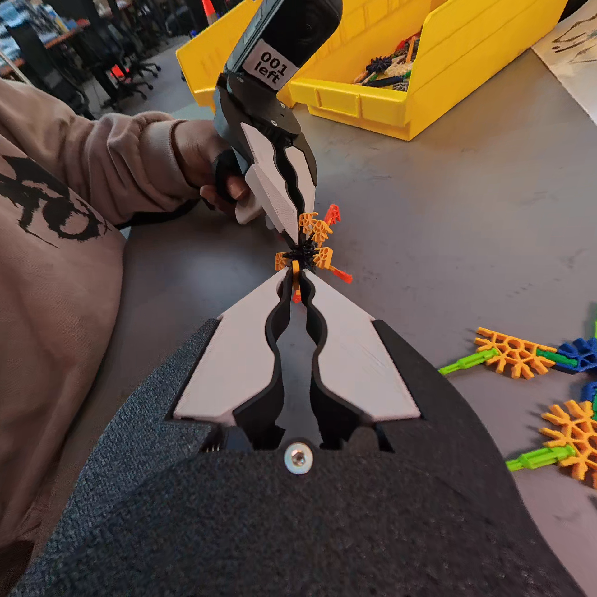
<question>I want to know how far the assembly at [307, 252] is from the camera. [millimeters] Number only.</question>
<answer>177</answer>
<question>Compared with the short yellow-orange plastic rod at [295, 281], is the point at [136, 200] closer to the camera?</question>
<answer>No.</answer>
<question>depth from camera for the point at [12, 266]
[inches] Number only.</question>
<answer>8.1</answer>
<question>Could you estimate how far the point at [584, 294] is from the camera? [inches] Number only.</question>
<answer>6.2</answer>
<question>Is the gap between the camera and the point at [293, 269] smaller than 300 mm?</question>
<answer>Yes.</answer>
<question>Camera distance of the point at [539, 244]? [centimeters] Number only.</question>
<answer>18.2</answer>
